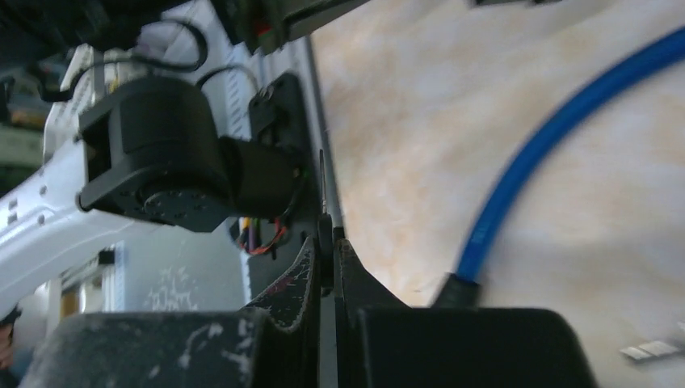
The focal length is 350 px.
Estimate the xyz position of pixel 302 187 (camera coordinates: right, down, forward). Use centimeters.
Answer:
(-3.3, -0.8, 28.5)

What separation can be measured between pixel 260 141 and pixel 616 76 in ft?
0.877

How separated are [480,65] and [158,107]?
187mm

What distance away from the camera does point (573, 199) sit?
0.550ft

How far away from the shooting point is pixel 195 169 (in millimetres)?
195

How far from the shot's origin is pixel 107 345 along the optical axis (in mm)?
31

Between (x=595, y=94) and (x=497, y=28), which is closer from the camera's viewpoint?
(x=595, y=94)

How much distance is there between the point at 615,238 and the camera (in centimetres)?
15.6

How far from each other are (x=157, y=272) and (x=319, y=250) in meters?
0.433

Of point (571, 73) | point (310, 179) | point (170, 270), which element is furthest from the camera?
point (170, 270)

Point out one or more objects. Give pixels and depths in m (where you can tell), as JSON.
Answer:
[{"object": "thin key", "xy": [323, 190], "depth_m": 0.276}, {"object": "blue cable", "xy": [525, 178]}]

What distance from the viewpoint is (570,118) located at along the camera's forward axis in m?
0.166

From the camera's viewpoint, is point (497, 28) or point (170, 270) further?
point (170, 270)

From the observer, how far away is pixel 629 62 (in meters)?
0.152

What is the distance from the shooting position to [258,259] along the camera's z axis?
1.059ft

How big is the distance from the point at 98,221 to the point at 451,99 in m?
0.226

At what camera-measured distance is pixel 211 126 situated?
0.220 meters

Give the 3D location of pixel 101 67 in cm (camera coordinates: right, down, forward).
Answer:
(-34.3, -18.3, 49.0)
